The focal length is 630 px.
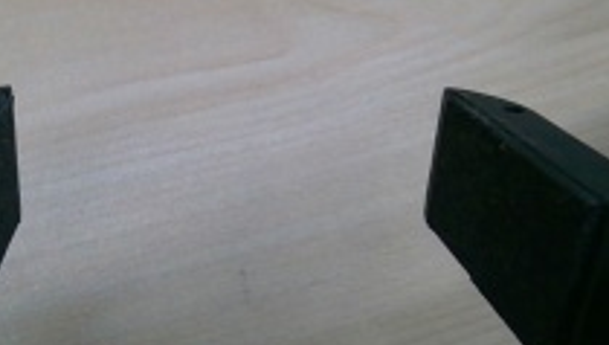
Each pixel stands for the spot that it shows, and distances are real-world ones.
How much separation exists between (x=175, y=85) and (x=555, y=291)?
9.3 cm

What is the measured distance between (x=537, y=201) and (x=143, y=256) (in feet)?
0.24

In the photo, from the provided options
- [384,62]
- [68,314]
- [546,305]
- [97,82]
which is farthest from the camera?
[384,62]

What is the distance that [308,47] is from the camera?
161mm

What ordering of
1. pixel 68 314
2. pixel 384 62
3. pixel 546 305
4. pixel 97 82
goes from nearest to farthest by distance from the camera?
pixel 546 305, pixel 68 314, pixel 97 82, pixel 384 62

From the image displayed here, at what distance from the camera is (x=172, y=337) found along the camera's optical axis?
0.12 m

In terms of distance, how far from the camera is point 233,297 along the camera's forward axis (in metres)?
0.13

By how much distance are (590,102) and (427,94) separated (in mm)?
43

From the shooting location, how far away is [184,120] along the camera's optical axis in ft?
0.47

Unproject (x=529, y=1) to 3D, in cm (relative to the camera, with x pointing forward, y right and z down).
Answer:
(18.6, 6.1, -4.8)

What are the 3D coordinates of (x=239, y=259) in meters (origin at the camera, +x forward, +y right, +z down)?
(0.131, -0.014, 0.018)

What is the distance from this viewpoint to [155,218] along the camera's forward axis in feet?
0.43

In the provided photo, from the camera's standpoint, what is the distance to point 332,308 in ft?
0.43

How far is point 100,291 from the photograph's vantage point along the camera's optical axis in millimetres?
121

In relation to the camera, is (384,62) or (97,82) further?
(384,62)

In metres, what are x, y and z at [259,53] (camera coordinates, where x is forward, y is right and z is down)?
(0.156, -0.012, -0.030)

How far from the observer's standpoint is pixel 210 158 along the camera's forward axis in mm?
140

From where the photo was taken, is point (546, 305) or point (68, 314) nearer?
point (546, 305)

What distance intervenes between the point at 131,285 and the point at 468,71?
101mm

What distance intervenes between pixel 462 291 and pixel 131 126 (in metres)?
0.08

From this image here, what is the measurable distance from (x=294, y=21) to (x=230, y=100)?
30mm

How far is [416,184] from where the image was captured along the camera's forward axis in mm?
150

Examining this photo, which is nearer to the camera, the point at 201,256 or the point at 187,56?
the point at 201,256
